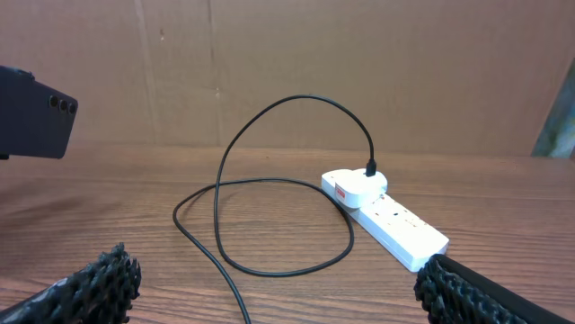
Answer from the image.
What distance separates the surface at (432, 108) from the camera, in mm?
579
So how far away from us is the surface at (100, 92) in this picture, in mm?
616
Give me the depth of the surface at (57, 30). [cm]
56.8
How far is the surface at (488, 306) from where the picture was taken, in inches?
2.7
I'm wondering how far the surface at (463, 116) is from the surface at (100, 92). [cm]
75.5
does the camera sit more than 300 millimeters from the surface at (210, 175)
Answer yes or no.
Yes.
